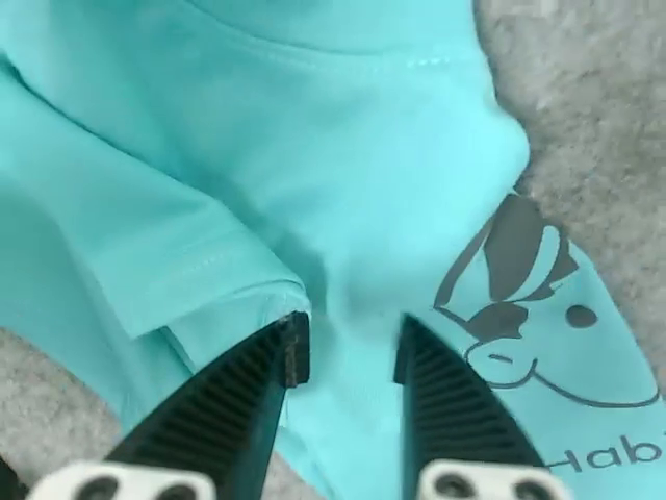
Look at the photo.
Behind the spot at <490, 194>, at a greater camera distance, sits the spot at <640, 252>, by 2.3 cm.
Behind the spot at <411, 120>, at a greater camera distance, sits the spot at <517, 293>, by 2.4 cm.
The scene depth at the spot at <503, 181> is 13.6 cm.
From the look of it, the spot at <416, 175> is 13.7 cm from the camera.
The distance from the camera to the spot at <451, 74> is 12.6 cm.
